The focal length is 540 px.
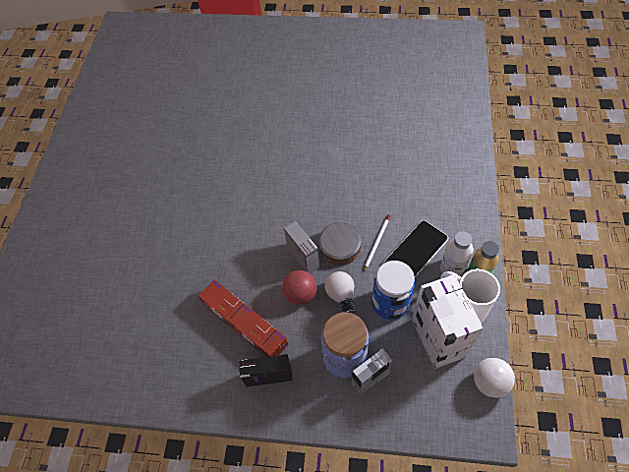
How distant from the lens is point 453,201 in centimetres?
116.0

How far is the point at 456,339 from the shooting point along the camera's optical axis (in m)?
0.861

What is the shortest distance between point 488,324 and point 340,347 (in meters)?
0.321

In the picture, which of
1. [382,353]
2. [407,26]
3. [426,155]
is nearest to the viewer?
[382,353]

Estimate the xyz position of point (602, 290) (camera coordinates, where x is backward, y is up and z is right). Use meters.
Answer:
(-2.032, -0.204, 1.081)

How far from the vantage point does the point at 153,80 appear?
1.390 meters

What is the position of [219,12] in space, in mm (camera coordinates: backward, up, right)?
(-2353, 971, -412)

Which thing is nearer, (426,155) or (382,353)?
(382,353)

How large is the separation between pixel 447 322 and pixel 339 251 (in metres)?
0.286

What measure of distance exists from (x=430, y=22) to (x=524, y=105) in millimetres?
1247

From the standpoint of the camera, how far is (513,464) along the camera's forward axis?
2.947 feet

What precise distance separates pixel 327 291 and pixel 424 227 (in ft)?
0.830

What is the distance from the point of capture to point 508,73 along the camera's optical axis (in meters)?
2.611

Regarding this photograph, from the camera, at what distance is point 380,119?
4.215 feet

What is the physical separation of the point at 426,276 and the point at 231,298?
1.258ft

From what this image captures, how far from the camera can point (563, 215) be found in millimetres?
2201

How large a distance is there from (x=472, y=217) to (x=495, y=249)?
0.178 meters

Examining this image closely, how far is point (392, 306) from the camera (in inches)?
38.25

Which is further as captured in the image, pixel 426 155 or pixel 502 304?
pixel 426 155

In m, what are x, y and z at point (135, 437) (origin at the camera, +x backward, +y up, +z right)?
(-1.855, -0.688, -0.614)

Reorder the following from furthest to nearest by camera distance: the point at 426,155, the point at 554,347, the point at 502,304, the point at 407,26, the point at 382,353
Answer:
the point at 554,347
the point at 407,26
the point at 426,155
the point at 502,304
the point at 382,353

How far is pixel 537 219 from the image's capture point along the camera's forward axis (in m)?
2.199

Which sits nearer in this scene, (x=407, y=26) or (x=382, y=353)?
(x=382, y=353)
